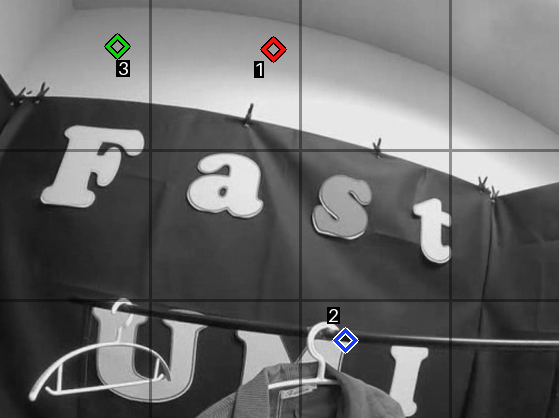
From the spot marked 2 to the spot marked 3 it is 2.1 m.
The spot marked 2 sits 0.4 m from the camera.
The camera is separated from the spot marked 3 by 1.7 m.
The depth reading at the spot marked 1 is 2.0 m.
